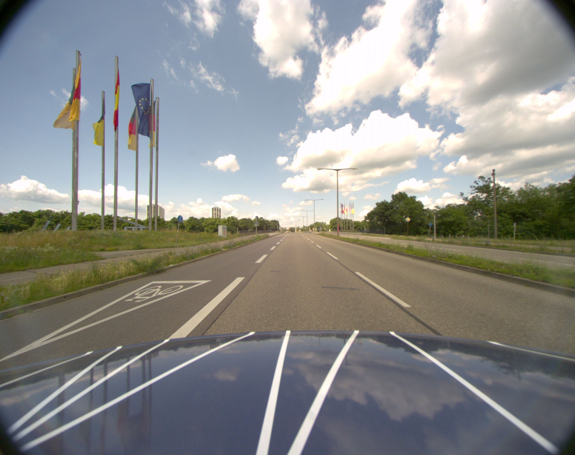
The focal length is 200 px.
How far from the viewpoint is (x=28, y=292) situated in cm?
497

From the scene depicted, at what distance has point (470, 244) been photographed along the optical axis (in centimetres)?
1703

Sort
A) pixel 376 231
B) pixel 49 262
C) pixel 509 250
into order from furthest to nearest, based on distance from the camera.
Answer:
pixel 376 231 → pixel 509 250 → pixel 49 262

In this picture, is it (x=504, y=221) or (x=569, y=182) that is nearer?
(x=569, y=182)

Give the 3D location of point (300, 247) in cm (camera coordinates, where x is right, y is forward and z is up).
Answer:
(100, 1753, -153)

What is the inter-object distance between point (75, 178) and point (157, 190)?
809cm

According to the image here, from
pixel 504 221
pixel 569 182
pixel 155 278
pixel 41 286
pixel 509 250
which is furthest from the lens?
pixel 504 221

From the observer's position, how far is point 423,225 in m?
40.3

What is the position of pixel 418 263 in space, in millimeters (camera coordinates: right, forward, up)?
(5621, 8769, -1452)

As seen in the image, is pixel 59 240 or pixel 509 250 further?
pixel 59 240

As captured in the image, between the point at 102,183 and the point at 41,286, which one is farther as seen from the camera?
the point at 102,183

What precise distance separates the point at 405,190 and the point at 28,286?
54.3 metres

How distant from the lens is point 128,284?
669 cm

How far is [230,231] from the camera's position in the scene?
39.8 metres

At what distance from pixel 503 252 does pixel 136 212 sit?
39.0m

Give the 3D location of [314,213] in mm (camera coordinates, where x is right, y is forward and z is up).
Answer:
(8104, 62070, 5035)

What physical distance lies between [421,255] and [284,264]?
632 centimetres

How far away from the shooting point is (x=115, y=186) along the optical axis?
21.4m

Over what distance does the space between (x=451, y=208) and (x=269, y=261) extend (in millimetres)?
39605

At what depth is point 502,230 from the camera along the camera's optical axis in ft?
99.6

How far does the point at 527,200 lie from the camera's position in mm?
31266

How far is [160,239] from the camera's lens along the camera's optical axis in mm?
21177

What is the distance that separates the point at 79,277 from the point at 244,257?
23.6 feet
